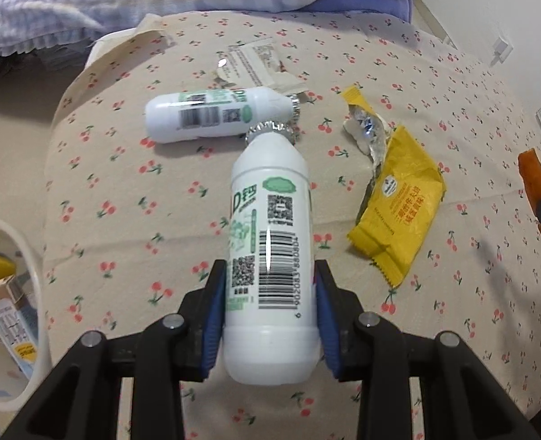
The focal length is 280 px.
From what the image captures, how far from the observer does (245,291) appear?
0.10 meters

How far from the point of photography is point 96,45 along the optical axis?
0.26 m

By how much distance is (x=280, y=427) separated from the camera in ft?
0.45

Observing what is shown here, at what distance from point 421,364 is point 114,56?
0.34m

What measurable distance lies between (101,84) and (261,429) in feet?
1.10

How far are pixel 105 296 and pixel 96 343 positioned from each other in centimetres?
11.1

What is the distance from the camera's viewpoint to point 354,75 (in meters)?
0.27

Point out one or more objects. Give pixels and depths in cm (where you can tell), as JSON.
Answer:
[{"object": "torn white packet", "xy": [254, 65], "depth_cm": 22.7}, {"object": "yellow wrapper", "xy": [400, 213], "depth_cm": 19.6}, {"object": "small carton", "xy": [13, 321]}, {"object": "wall", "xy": [529, 29]}, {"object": "white plastic bottle", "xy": [270, 258], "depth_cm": 9.9}, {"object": "silver foil scrap", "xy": [364, 128], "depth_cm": 21.5}]

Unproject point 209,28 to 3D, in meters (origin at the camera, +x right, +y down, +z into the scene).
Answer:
(-0.074, -0.231, 0.272)

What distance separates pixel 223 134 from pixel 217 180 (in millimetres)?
36

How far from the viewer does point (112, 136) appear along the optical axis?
0.671 ft

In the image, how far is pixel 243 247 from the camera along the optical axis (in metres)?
0.10

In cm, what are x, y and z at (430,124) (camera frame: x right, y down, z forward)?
(17.8, -10.3, 25.8)

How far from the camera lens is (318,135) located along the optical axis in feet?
0.74

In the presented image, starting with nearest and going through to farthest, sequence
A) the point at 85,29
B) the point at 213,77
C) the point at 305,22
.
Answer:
the point at 213,77 < the point at 305,22 < the point at 85,29

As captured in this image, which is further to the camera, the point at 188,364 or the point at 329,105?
the point at 329,105

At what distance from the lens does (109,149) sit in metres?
0.20

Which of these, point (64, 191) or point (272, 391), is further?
point (64, 191)
